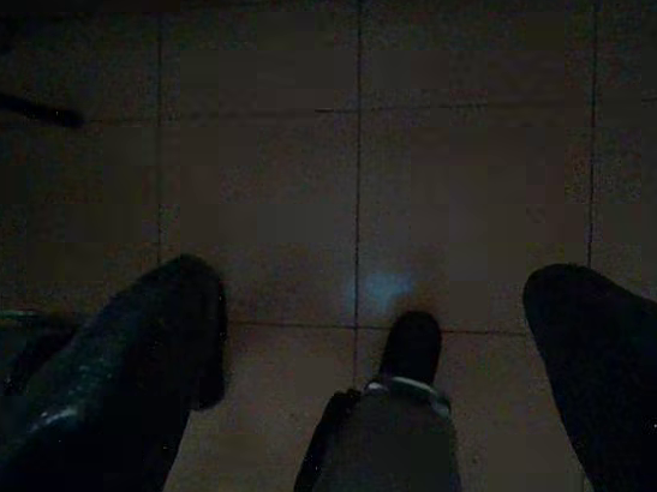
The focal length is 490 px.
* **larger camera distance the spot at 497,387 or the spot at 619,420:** The spot at 497,387
